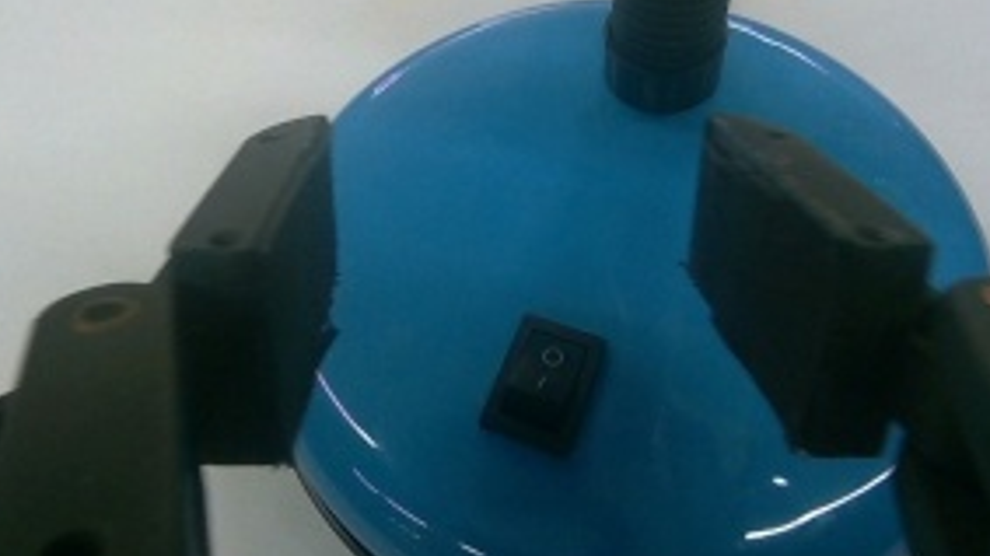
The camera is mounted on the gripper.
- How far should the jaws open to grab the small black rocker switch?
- 1.5cm
